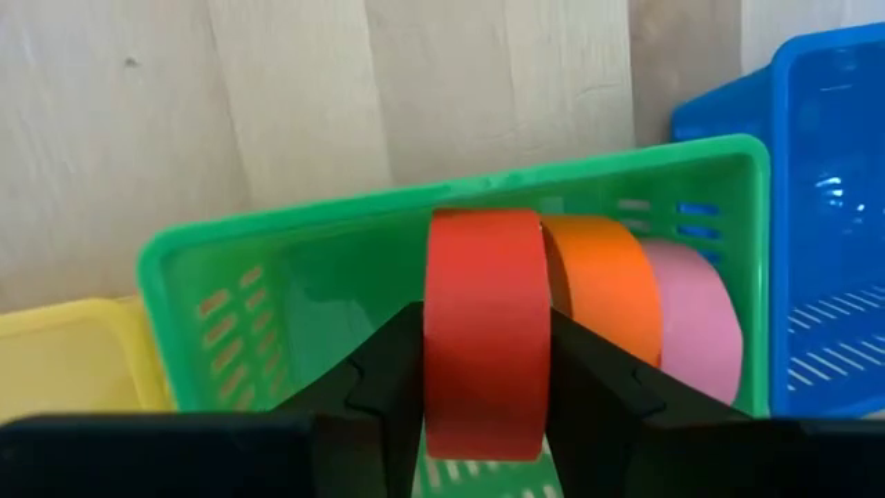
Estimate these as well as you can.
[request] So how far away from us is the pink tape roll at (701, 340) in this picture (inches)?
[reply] Close to 5.1 in.
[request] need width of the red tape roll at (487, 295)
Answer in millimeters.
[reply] Maybe 24 mm.
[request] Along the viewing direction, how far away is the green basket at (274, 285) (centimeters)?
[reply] Approximately 15.3 cm.
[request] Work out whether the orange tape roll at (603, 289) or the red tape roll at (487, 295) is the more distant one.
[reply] The orange tape roll is deeper.
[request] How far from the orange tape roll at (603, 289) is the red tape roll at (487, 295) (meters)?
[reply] ~0.041 m
